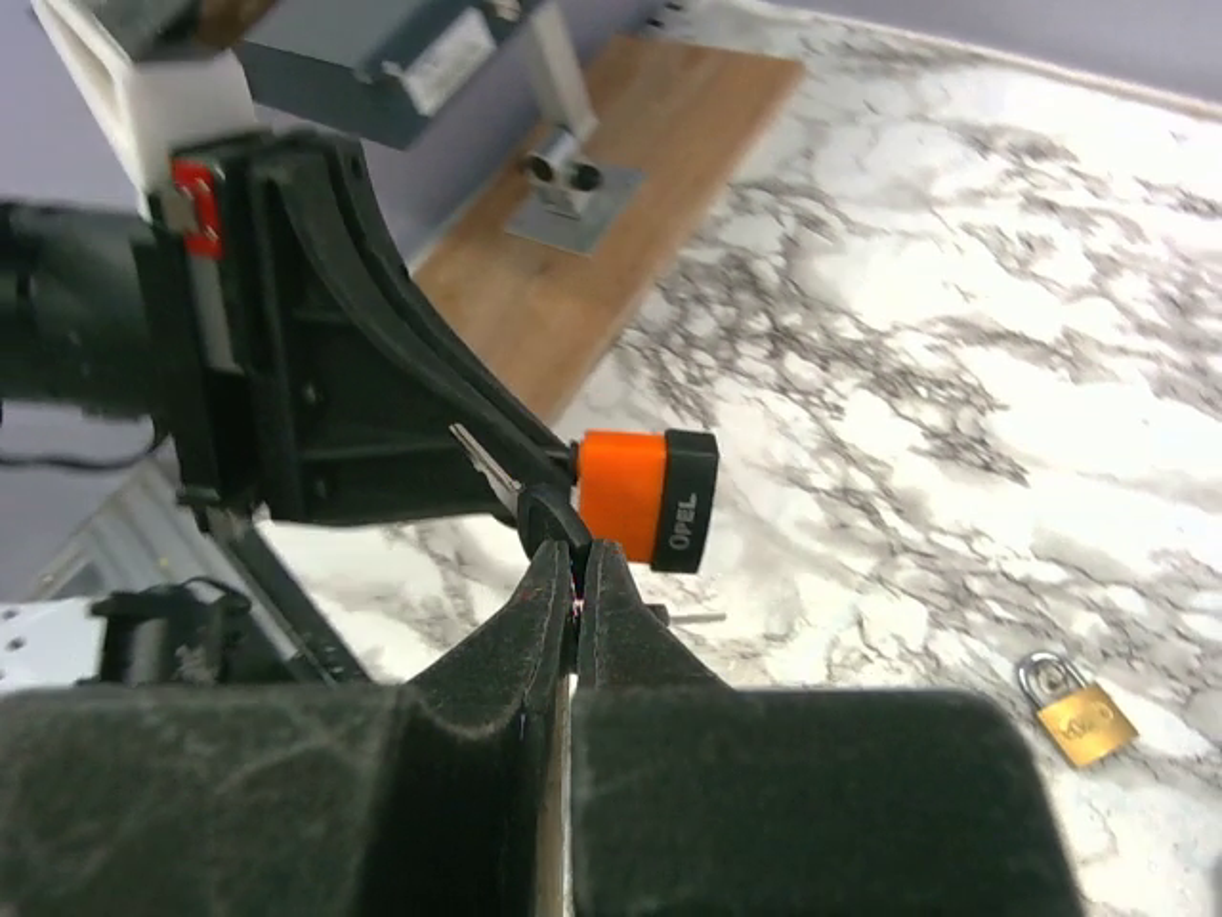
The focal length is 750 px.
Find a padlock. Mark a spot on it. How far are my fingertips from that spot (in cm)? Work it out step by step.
Where the fingertips would meet: pixel (585, 562), depth ≈ 14.9 cm
Padlock: pixel (1083, 721), depth ≈ 38.6 cm
Forward = object depth − fingertip depth = 38.6 − 14.9 = 23.7 cm
Right of the fingertips ≈ 24.9 cm
Down from the fingertips ≈ 11.5 cm
Straight-line distance = √(forward² + right² + down²) = √(23.7² + 24.9² + 11.5²) = 36.2 cm
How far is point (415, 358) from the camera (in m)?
0.201
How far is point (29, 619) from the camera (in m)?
0.397
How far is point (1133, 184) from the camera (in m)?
0.539
